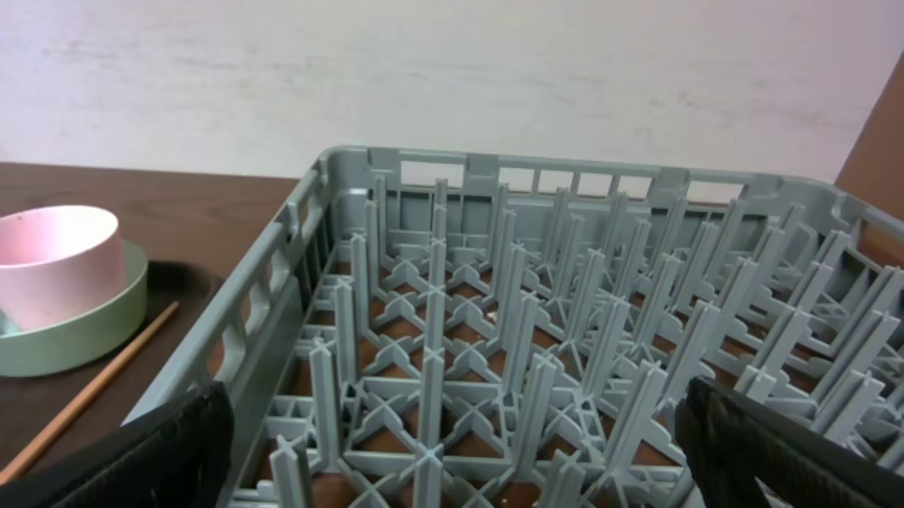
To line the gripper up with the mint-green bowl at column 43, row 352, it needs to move 0.249 m to the left.
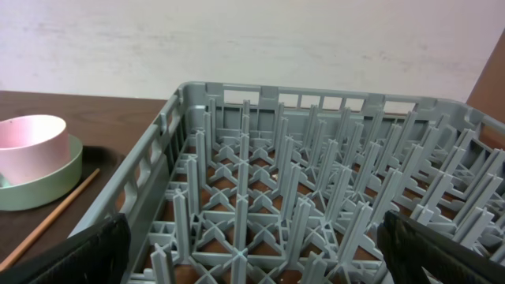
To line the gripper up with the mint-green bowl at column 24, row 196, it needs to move 0.249 m to the left.
